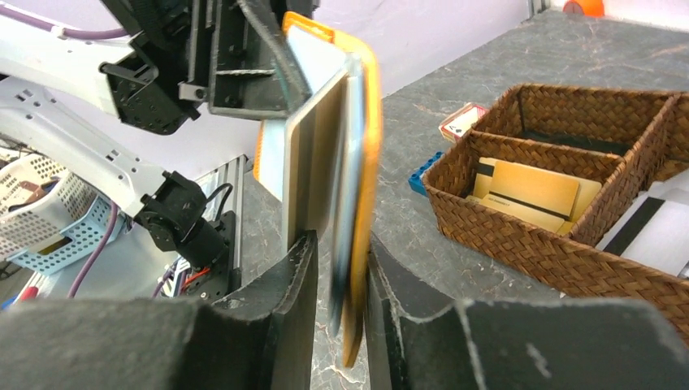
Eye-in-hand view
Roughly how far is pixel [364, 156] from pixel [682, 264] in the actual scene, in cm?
29.8 cm
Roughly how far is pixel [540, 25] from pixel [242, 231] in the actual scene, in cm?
66.5 cm
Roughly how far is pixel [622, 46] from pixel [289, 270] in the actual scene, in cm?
63.8 cm
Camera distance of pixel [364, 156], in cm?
10.7 cm
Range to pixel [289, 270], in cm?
9.8 cm
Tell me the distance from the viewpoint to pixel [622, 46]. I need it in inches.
20.0 in
